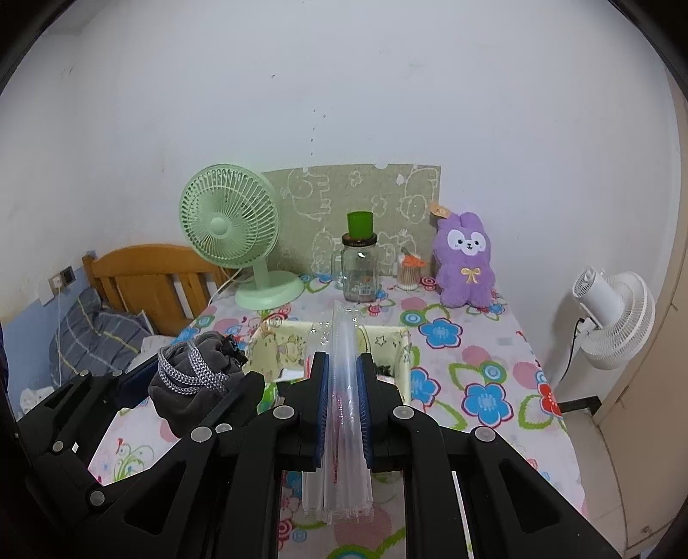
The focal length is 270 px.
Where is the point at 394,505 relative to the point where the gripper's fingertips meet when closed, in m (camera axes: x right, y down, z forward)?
(0.055, 0.187, 0.082)

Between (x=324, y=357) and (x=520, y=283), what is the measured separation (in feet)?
2.398

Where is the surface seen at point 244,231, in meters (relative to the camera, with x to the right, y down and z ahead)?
(-0.177, -0.115, 0.451)

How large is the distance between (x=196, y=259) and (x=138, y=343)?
422mm

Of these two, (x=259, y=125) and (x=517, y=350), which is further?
(x=259, y=125)

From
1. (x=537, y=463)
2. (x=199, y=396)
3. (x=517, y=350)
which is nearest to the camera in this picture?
(x=199, y=396)

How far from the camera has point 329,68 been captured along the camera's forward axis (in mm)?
448

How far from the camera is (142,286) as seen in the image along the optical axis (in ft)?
2.721

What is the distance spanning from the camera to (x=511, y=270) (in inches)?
24.36

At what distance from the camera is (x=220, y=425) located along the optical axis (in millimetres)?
82

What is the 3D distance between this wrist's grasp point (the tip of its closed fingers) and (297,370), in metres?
0.277

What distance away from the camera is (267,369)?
0.347 metres

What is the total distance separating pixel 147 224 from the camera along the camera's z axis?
724 mm

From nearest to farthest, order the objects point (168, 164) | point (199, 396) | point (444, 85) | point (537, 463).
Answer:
point (199, 396), point (537, 463), point (444, 85), point (168, 164)

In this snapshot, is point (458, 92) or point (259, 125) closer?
point (458, 92)

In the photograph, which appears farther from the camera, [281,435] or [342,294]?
[342,294]

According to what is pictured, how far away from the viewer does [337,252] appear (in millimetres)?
685

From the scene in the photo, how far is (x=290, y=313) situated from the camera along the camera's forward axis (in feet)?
1.834

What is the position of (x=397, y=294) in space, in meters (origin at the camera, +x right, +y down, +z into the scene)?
(0.126, 0.000, 0.597)

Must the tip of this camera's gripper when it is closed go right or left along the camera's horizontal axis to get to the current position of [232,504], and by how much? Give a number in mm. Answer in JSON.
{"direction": "left", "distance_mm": 25}

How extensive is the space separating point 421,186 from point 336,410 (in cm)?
58.5

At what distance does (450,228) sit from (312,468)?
1.891ft

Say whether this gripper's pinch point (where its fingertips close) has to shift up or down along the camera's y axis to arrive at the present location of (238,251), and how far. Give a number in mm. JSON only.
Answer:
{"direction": "up", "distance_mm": 119}

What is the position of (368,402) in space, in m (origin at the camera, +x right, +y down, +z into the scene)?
(0.009, 0.037, 0.086)

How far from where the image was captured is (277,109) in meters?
0.516

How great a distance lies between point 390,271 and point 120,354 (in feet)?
3.145
